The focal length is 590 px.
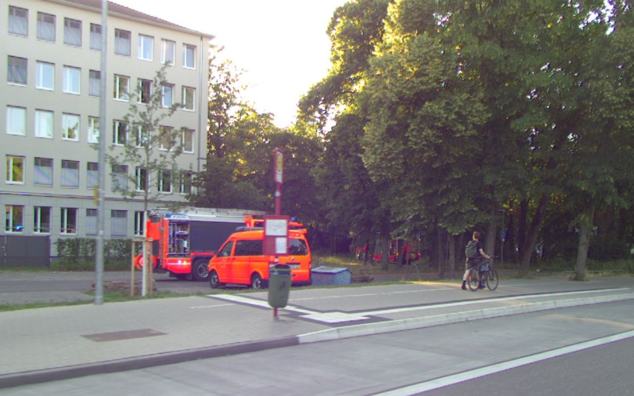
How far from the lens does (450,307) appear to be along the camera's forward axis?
13.7m

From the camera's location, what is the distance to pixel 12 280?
898 inches

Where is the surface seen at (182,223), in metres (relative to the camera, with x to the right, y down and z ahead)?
(-6.00, 1.11, 25.91)

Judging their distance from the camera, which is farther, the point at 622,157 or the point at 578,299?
the point at 622,157

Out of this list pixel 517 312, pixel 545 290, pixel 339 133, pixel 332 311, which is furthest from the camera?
pixel 339 133

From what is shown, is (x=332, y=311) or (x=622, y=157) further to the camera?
(x=622, y=157)

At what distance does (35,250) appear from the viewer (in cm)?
3037

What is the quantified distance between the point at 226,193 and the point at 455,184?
750 inches

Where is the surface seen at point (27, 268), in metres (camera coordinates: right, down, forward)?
(-15.25, 3.53, 29.72)

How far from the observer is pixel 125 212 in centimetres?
4265

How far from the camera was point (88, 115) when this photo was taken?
4148 cm

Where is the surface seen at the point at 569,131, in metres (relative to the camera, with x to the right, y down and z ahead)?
(12.39, -3.08, 30.91)

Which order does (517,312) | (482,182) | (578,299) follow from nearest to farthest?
1. (517,312)
2. (578,299)
3. (482,182)

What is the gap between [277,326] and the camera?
1021cm

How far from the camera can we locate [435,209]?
26.5 m

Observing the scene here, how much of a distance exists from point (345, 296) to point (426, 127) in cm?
1105

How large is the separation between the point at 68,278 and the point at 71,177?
16937mm

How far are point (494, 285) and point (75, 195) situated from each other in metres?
30.7

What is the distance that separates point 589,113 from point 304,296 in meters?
19.8

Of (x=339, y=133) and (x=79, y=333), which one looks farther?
(x=339, y=133)

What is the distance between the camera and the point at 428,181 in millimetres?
26602

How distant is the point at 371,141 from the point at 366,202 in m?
9.29

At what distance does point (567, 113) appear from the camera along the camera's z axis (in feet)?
86.2
